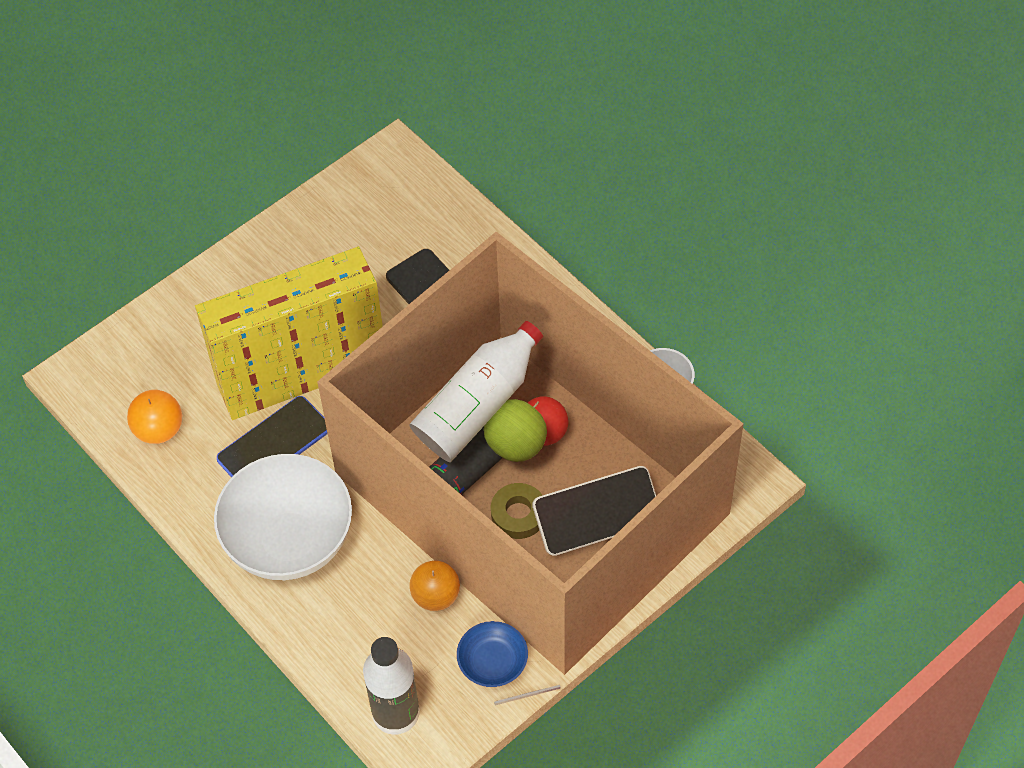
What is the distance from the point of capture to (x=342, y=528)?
2444 mm

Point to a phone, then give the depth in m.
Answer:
(592, 509), 2.446 m

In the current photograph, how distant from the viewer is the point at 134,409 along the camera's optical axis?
8.234 ft

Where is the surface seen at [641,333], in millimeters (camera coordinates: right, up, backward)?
(223, 87, -3424)

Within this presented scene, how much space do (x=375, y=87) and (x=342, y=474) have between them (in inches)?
55.02

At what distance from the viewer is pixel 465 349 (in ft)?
8.411

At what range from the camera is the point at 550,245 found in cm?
352.6

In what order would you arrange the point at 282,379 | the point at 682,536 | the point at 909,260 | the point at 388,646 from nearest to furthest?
the point at 388,646 < the point at 682,536 < the point at 282,379 < the point at 909,260

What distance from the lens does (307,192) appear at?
275.9 centimetres

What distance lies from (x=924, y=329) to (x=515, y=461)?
1.214 metres

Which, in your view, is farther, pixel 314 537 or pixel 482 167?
pixel 482 167

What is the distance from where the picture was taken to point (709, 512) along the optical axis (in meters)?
2.408

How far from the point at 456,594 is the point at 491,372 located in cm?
27.1

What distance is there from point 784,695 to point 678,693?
0.163 metres

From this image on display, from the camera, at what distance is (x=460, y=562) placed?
2382mm

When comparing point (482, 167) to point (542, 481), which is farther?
point (482, 167)

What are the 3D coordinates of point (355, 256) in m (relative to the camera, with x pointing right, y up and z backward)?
(-0.195, 0.159, -2.471)

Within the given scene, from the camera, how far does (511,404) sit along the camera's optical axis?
7.971 ft
